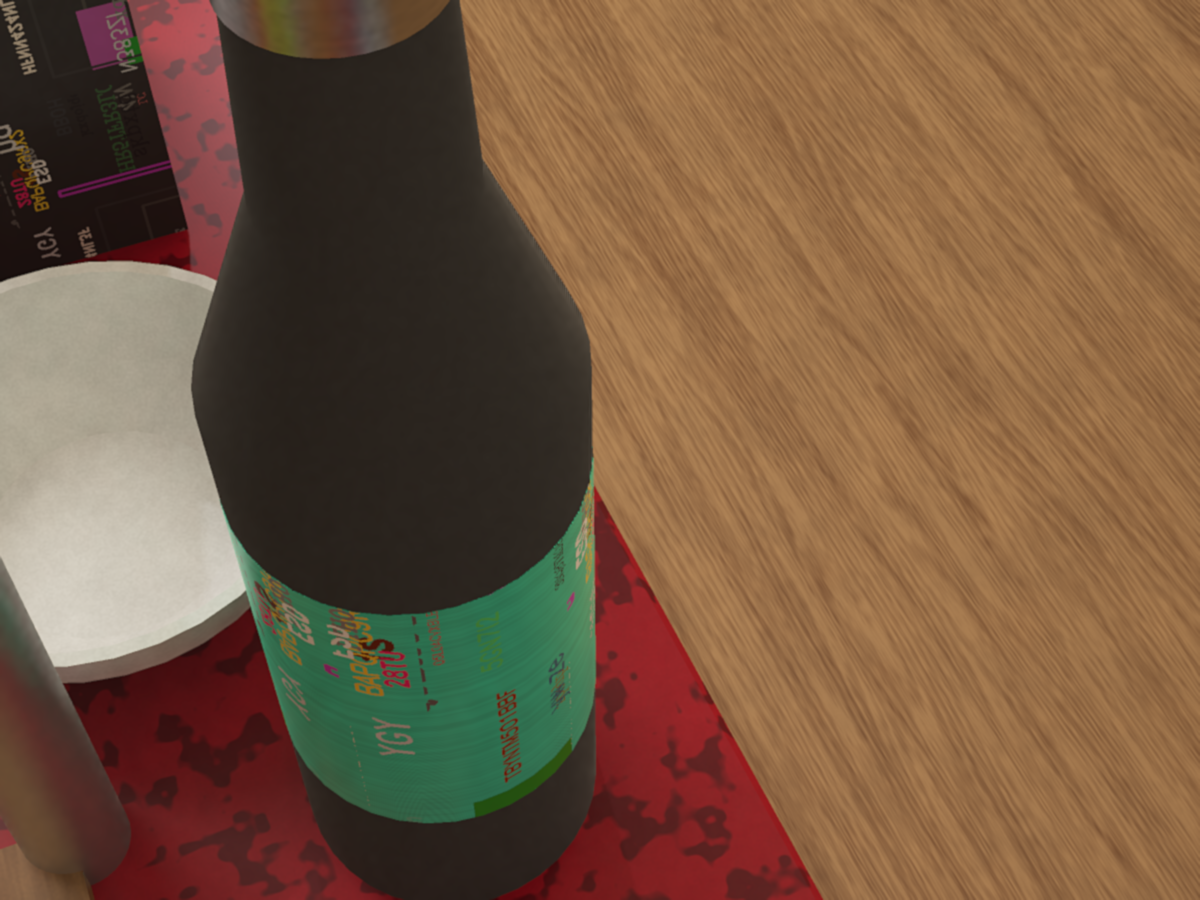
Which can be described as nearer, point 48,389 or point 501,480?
point 501,480

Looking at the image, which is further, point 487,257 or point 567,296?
point 567,296

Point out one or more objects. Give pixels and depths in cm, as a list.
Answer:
- bowl (110, 468): 44.0 cm

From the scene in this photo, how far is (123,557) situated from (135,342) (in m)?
0.05

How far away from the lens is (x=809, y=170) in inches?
69.78

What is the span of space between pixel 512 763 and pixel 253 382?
0.346 ft

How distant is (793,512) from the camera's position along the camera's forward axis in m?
1.55

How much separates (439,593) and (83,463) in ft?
0.60

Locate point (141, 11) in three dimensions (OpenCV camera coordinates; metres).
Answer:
(-0.128, -0.122, 0.534)

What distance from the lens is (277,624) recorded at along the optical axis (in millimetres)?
308

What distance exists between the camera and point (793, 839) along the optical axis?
54.81 inches

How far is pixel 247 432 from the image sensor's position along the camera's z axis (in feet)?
0.88

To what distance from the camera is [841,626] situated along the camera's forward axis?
1.49 meters

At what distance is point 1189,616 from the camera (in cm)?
149.8

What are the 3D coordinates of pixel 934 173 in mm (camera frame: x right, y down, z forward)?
(308, -255, 1770)

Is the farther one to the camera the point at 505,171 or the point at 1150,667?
the point at 505,171

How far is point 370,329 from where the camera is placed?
25.1cm
